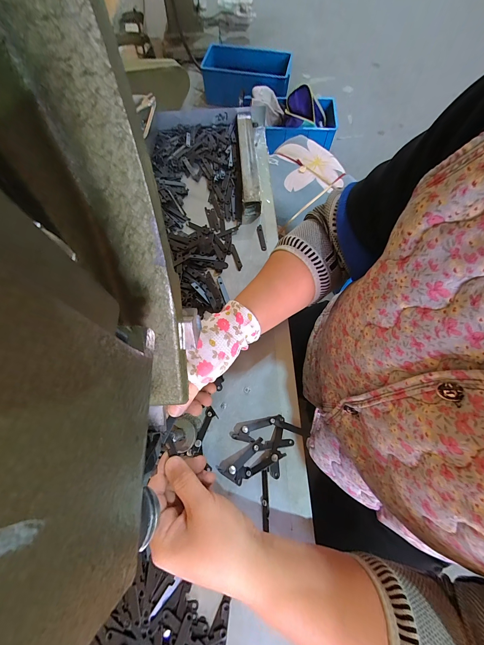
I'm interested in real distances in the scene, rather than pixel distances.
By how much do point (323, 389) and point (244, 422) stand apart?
0.113 metres

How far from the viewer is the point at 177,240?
428 millimetres

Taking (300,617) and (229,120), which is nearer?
(300,617)

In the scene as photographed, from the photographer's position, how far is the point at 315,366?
44.3 cm

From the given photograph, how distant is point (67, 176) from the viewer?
0.325 ft

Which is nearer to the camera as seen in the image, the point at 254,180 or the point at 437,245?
the point at 437,245

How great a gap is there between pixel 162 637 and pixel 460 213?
455 mm

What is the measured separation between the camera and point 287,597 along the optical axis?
0.626 ft

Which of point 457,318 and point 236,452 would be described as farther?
point 236,452

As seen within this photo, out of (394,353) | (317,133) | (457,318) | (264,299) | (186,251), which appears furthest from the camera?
(317,133)

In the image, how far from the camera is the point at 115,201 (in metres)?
0.110

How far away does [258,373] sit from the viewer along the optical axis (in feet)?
1.153

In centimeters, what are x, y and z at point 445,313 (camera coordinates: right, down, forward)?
(15.0, -0.6, 18.6)

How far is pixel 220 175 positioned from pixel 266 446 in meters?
0.474

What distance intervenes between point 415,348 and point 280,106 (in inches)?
75.68

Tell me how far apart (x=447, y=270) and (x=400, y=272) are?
32mm

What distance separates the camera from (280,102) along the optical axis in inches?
62.90

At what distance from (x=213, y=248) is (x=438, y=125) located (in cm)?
30.4

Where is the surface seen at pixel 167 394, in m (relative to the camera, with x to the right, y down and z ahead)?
(-0.051, 0.049, 0.174)

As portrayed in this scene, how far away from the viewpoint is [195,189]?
0.482 meters

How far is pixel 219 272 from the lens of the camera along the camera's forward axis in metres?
0.413

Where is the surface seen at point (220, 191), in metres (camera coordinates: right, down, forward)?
(-0.040, -0.244, 0.474)

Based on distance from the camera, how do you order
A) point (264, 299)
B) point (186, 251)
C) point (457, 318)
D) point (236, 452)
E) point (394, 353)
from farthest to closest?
point (186, 251) > point (236, 452) > point (264, 299) > point (394, 353) > point (457, 318)
